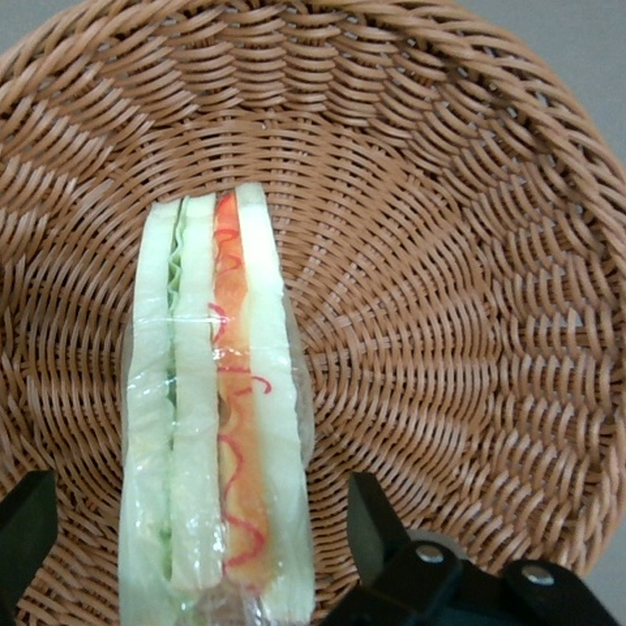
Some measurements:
Does the basket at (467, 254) appear on the left or right relative to the tool tip?
Should be right.

How much does the wrist need to advance for the fingertips to be even with the basket?
6.7 centimetres more.

vertical offset of the basket from the tool axis in the gripper's frame?
That's 7.0 centimetres up, gripper frame.

